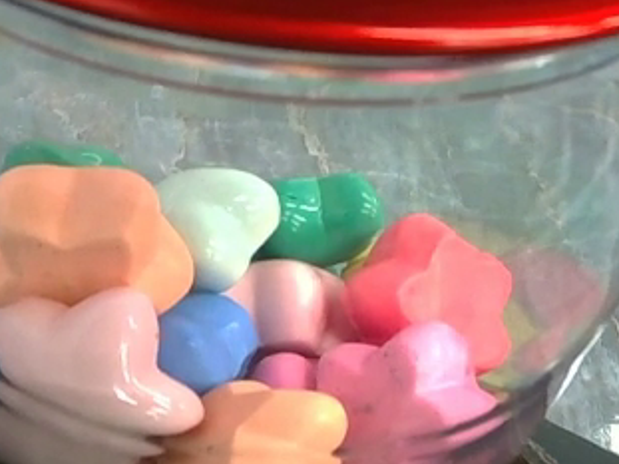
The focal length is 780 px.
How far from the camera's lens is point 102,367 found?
2.91 inches

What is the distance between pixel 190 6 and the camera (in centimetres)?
6.3

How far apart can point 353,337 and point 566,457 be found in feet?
0.105

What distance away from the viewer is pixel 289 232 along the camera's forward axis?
8.9cm

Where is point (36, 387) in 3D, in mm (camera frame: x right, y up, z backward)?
(-27, -15, -75)

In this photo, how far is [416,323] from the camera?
8.5 centimetres

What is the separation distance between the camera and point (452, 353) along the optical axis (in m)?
0.083

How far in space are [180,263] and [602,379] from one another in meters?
0.143

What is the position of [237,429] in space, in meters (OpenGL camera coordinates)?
(-0.007, -0.019, -0.074)

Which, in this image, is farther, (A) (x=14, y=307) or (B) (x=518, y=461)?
(B) (x=518, y=461)

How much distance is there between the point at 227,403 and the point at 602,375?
14.3cm

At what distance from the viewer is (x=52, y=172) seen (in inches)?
3.27

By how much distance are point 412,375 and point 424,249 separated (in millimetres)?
16

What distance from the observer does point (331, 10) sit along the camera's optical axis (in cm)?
6.3

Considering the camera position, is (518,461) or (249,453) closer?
(249,453)

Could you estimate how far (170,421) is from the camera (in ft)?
0.241

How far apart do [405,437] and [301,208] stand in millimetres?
28

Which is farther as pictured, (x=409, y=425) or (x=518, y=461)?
(x=518, y=461)

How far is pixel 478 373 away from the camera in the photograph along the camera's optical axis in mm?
85

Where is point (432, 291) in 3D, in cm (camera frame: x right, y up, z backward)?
(1.3, -0.7, -8.7)

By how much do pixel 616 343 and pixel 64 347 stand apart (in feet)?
0.538
